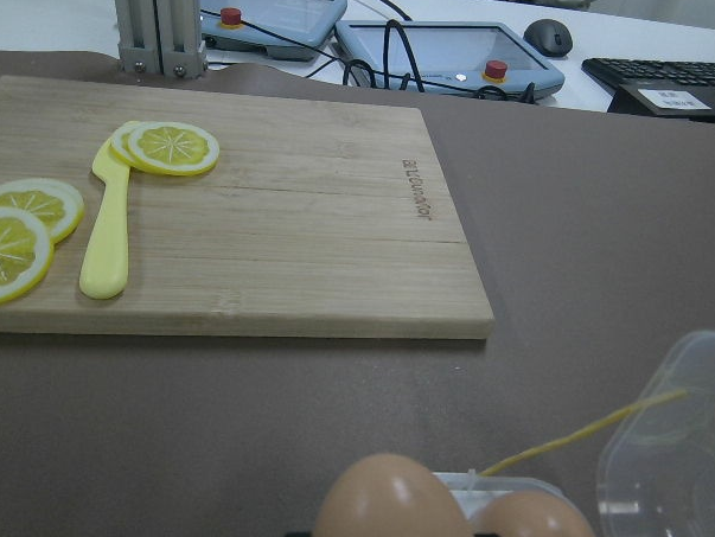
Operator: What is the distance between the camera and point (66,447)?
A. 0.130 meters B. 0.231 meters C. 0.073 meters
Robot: B. 0.231 meters
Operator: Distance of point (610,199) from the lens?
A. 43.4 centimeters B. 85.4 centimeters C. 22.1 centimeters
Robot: A. 43.4 centimeters
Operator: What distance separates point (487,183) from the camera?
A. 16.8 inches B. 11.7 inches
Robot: A. 16.8 inches
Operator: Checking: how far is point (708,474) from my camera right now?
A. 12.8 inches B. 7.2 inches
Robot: B. 7.2 inches
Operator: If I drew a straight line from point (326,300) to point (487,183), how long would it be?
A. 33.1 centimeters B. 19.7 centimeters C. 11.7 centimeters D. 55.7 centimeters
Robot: B. 19.7 centimeters
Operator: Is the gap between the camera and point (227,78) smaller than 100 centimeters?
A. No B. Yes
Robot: B. Yes
